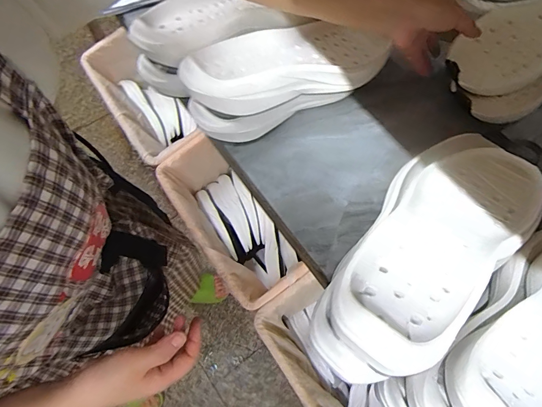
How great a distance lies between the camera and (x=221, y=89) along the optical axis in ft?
1.164

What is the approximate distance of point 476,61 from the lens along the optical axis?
46.3cm

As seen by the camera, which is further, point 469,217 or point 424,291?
point 469,217

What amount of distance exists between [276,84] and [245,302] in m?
0.572

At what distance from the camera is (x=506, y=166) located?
0.370 metres

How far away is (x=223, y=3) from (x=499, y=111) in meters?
0.398

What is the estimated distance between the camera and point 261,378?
122.0cm

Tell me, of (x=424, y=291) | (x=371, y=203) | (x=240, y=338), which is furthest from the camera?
(x=240, y=338)

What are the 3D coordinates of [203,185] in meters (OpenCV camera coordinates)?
(-0.226, -0.059, 1.148)

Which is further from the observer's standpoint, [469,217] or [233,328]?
[233,328]

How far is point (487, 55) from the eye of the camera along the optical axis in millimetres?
466

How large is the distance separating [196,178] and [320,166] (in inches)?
27.70

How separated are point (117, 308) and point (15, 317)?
0.216 metres

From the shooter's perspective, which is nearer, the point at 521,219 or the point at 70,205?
the point at 70,205

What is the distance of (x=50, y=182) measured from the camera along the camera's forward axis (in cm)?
24.0

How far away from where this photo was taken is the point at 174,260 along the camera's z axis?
2.044 ft

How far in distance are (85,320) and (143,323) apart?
0.626ft

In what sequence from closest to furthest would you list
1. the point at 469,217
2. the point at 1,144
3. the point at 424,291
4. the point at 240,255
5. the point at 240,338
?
the point at 1,144
the point at 424,291
the point at 469,217
the point at 240,255
the point at 240,338

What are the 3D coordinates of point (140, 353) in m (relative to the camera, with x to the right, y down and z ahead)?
(-0.128, 0.148, 0.336)

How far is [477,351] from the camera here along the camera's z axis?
0.246 m

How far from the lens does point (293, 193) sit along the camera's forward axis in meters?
0.429

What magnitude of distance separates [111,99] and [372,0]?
2.921ft

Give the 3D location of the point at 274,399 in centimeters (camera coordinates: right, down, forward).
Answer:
(1.1, 68.6, 119.1)
